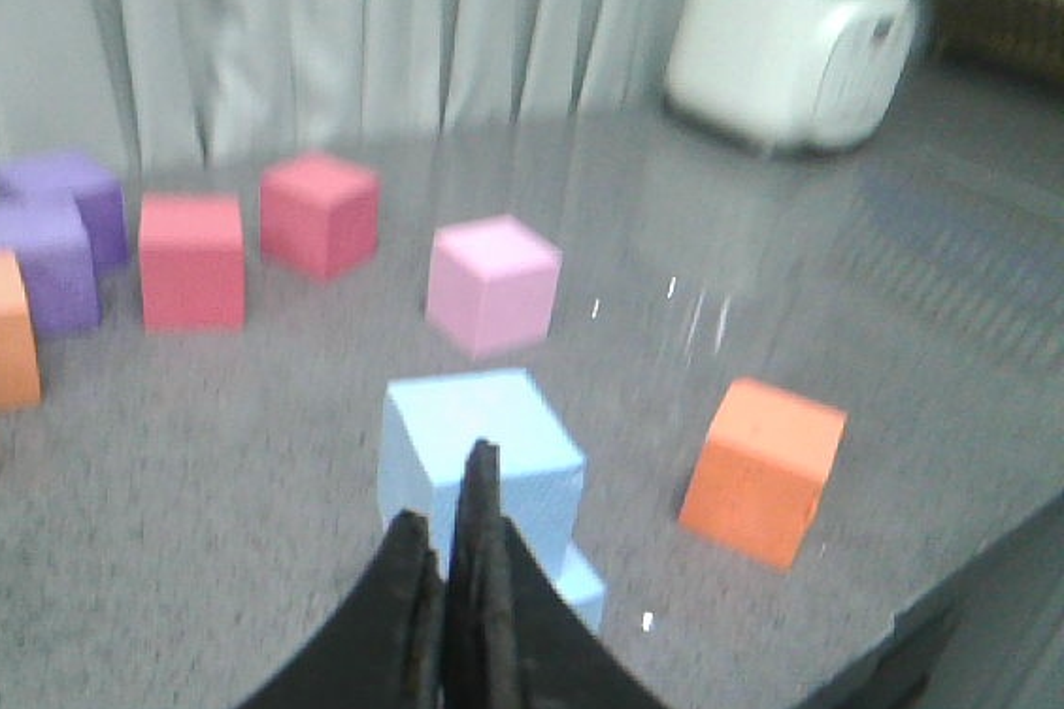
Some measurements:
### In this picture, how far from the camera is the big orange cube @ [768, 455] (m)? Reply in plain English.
The depth of the big orange cube @ [768, 455] is 0.444 m.

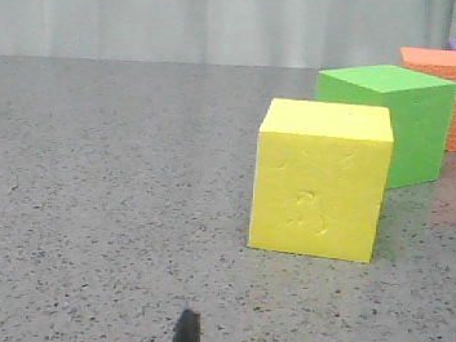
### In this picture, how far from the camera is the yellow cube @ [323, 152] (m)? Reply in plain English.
The depth of the yellow cube @ [323, 152] is 0.289 m.

